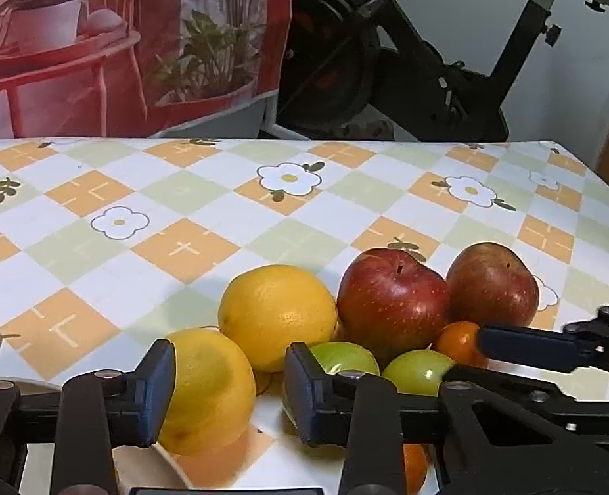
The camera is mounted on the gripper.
Query: Depth-wise, how much farther is the spot at <372, 44> than the spot at <243, 300>? Report lengths in meters. Return JSON.
Result: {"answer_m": 1.03}
Query: Distance from the spot at <223, 134> to the spot at <49, 79>? Report lengths in meters. Return JSON.
Result: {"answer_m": 0.56}
Query: please estimate depth for the spot at <316, 72>
Report lengths in meters. Return JSON.
Result: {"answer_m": 1.38}
